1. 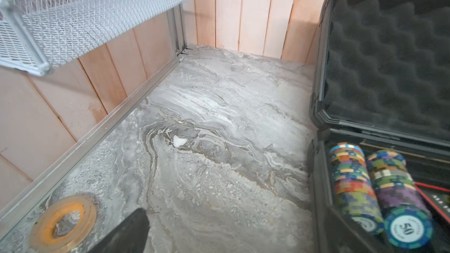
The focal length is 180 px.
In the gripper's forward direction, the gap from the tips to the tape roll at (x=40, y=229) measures 4.7 cm.
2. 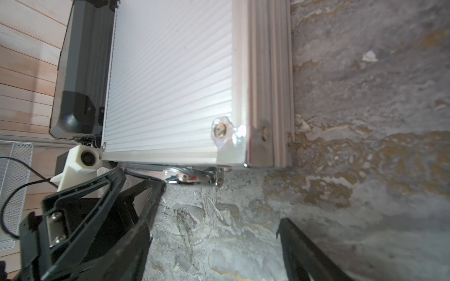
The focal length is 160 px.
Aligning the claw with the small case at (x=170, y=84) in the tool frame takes 3.1 cm to the left and 7.1 cm up.
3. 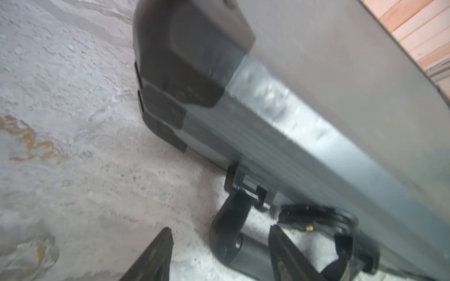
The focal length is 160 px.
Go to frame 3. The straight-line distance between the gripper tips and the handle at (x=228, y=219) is 1.8 cm.
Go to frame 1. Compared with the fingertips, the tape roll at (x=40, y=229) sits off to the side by 19.2 cm to the left.
